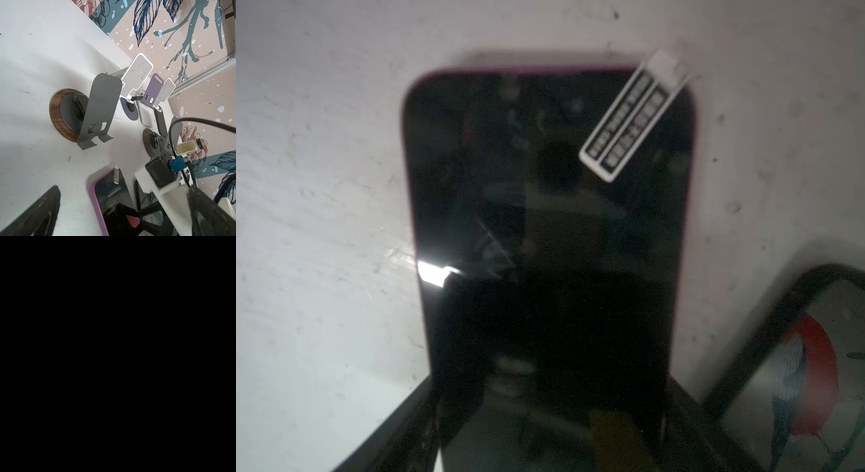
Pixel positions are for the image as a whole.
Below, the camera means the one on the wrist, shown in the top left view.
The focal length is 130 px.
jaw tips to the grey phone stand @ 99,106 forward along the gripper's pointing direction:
11.6 cm.
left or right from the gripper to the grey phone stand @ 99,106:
Left.
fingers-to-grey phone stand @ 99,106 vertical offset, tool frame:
Up: 1.2 cm.
